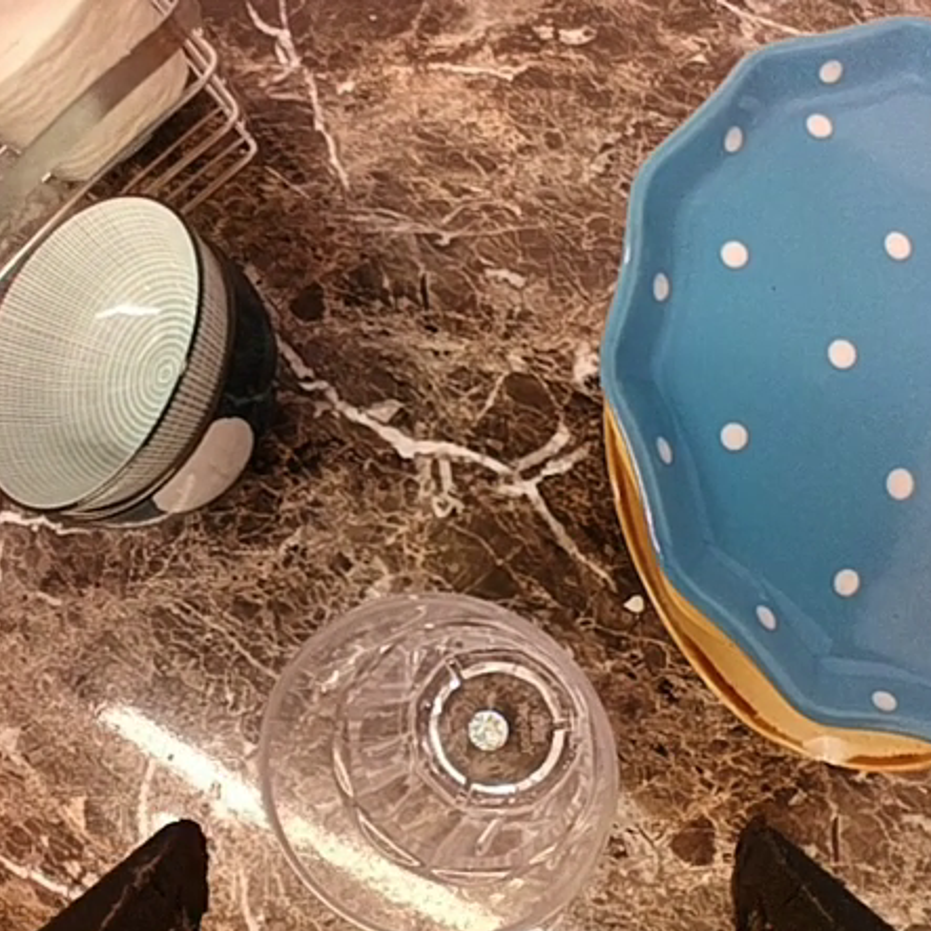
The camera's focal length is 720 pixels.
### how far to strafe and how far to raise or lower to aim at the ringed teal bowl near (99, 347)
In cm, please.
Translate 14.3 cm left and 3.5 cm up.

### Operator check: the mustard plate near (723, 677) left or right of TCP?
It's right for the mustard plate near (723, 677).

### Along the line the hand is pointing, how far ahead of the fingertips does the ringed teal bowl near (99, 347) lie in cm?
The ringed teal bowl near (99, 347): 18.8 cm.

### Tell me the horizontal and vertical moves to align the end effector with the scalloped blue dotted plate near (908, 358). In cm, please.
Correction is 11.5 cm right and 5.2 cm up.

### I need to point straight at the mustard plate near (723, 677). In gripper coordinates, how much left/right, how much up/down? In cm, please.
You'd move 7.4 cm right and 4.3 cm down.

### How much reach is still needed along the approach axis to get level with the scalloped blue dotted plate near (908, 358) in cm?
Estimated 10.1 cm.

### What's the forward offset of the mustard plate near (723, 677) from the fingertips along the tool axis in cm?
9.4 cm along the approach axis.

